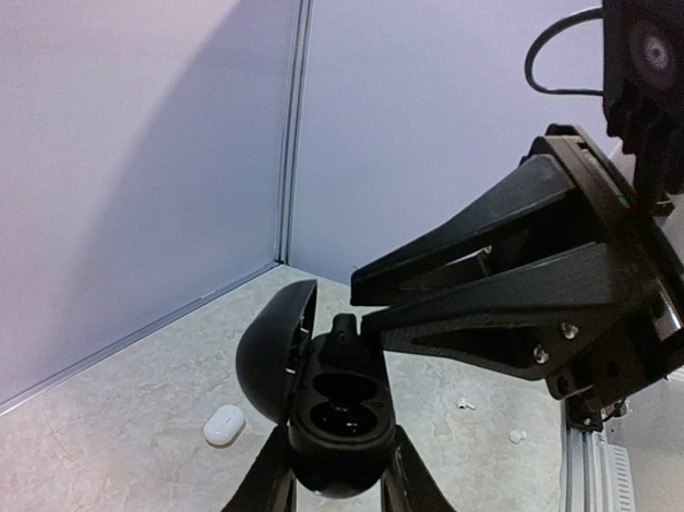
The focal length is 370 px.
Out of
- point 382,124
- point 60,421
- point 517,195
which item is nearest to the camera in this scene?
point 517,195

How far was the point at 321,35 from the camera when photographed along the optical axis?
795mm

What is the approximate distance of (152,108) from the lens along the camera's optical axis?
0.529 meters

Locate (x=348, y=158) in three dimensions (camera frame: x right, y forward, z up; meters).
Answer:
(0.016, 0.865, 0.232)

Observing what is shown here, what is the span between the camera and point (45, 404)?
39.1 cm

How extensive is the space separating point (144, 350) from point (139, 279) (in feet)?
0.427

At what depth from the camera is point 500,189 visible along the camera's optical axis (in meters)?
0.110

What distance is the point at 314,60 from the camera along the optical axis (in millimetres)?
823

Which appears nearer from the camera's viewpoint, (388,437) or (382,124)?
(388,437)

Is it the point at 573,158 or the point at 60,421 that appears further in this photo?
the point at 60,421

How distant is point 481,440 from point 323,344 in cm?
47.8

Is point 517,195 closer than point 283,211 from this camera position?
Yes

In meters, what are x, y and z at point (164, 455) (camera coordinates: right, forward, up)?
(-0.219, 0.379, -0.249)

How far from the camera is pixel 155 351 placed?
0.564 metres

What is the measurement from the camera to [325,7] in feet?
2.517

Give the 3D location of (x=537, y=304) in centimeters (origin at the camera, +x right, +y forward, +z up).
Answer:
(5.1, 8.8, -1.3)

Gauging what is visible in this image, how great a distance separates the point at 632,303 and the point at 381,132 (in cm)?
78.7

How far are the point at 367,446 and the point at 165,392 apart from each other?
51.5 cm

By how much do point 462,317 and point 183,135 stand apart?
0.652m

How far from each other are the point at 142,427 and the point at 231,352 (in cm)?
21.4

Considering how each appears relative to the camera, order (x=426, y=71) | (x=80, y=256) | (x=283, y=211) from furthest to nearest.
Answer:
(x=283, y=211), (x=426, y=71), (x=80, y=256)

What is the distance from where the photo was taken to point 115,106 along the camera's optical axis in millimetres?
466

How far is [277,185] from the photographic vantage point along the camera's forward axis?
928 mm
